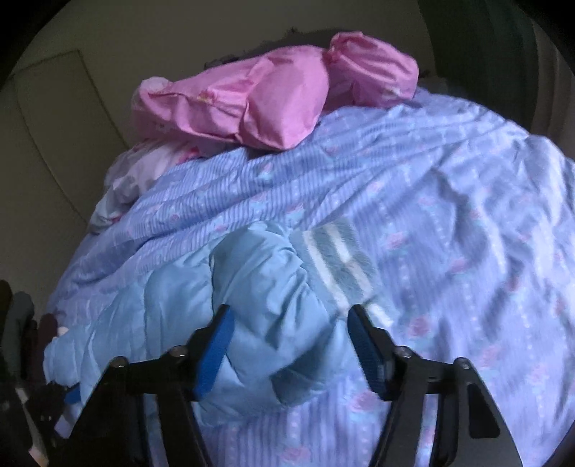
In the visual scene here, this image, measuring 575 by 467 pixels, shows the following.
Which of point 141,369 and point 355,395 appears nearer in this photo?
point 141,369

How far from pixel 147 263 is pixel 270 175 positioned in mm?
232

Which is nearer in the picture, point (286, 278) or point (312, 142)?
point (286, 278)

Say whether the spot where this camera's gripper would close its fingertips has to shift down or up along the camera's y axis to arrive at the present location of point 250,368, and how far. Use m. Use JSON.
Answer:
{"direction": "down", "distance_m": 0.036}

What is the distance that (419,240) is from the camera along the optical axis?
0.612 feet

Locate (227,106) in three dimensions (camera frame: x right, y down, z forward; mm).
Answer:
(-134, -296, 385)

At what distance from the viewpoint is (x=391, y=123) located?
0.316 meters

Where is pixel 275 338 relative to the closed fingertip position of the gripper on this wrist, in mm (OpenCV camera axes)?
(-10, 16, -11)

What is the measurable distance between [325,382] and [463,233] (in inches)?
7.32

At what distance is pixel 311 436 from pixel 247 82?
1.907 feet

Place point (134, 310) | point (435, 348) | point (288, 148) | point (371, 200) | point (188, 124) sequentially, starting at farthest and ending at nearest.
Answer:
point (188, 124) > point (288, 148) > point (371, 200) > point (134, 310) > point (435, 348)

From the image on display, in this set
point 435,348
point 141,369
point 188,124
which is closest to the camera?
point 141,369

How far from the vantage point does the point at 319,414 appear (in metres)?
0.126

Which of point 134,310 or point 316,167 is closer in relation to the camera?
point 134,310

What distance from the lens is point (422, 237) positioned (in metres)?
0.188

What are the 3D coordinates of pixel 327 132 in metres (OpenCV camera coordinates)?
(0.073, -0.227, 0.395)

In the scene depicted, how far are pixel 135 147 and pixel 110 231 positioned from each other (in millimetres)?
353

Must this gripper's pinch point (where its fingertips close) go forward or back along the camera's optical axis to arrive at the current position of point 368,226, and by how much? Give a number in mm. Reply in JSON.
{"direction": "forward", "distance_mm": 89}

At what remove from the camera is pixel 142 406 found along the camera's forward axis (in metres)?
0.053

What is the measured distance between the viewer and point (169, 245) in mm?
294

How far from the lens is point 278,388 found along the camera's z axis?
13.2cm

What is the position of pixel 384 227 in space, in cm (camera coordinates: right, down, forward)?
(9.5, -1.9, 21.0)

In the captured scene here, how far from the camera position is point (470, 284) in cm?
14.0

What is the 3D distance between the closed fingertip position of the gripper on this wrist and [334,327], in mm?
29

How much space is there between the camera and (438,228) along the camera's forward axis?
186 mm

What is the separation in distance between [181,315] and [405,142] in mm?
358

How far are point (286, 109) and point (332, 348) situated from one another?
1.313 ft
